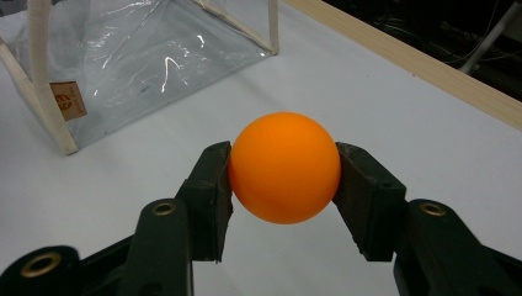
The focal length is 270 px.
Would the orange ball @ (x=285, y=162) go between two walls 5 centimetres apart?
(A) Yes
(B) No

(A)

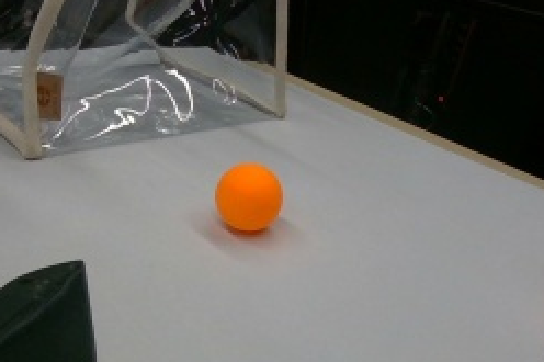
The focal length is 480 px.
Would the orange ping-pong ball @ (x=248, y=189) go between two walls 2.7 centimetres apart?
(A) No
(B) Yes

(A)

